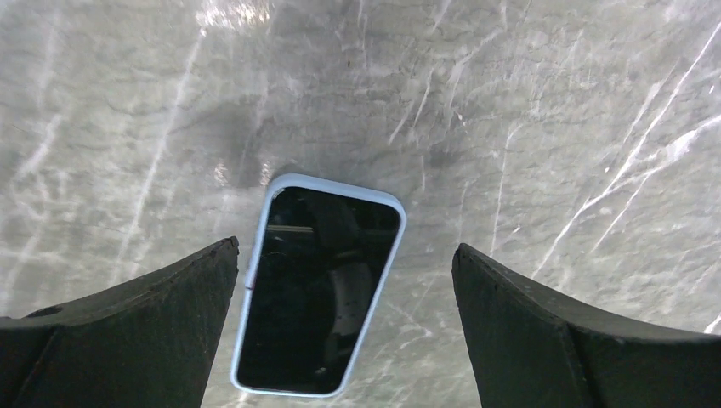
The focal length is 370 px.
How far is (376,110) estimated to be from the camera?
18.2cm

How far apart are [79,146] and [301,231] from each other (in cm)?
11.1

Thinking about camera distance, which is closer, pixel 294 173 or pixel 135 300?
pixel 135 300

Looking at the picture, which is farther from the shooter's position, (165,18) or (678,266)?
(678,266)

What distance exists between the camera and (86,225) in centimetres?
18.7

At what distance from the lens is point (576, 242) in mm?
237

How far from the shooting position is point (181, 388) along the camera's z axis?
4.09 inches

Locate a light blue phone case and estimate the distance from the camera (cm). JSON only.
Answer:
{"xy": [320, 285], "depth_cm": 20.9}

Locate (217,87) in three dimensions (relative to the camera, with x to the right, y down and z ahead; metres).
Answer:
(-0.065, -0.054, 0.167)

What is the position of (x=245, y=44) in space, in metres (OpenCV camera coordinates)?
(-0.051, -0.072, 0.161)

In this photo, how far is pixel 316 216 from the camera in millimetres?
190

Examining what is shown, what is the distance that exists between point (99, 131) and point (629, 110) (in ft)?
0.898

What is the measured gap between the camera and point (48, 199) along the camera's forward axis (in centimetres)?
17.8

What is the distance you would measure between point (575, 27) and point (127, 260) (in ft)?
0.857

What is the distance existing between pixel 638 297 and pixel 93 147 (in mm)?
359

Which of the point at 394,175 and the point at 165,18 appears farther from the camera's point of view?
the point at 394,175

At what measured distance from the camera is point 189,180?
0.184m

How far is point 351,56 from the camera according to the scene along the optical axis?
0.557ft
